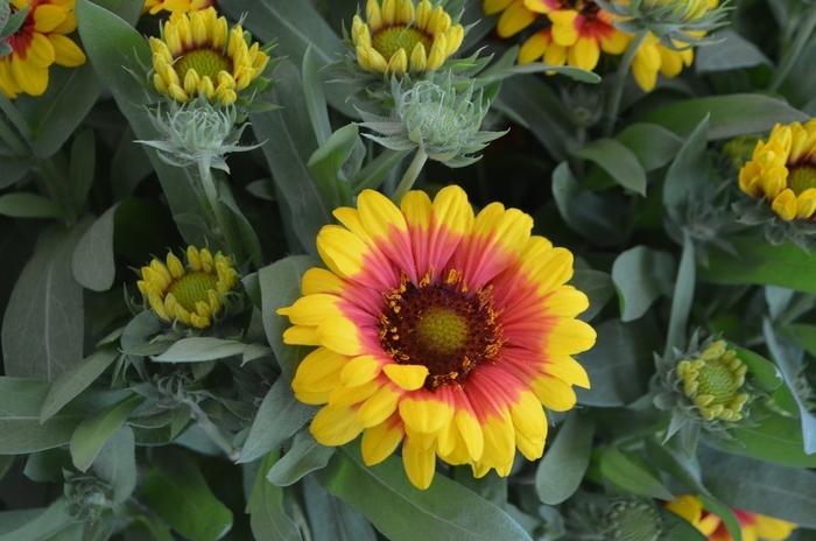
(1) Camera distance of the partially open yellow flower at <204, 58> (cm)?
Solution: The partially open yellow flower at <204, 58> sits about 36.4 centimeters away.
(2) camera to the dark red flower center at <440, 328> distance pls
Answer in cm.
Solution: Roughly 36.8 centimeters.
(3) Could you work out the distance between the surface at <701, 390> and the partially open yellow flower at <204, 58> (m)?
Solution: They're about 0.165 meters apart.
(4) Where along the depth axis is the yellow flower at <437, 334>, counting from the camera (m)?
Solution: That's 0.367 meters.
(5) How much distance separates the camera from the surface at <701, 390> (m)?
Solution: It's about 0.400 meters away.
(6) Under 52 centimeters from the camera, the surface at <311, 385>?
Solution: Yes
